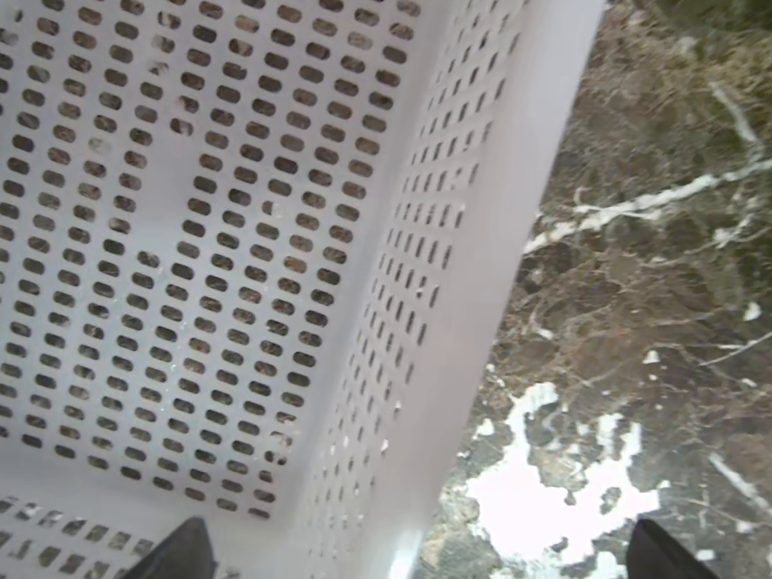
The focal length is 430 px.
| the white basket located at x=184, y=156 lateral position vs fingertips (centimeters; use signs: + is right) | -10 |
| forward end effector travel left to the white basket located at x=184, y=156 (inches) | 5 |
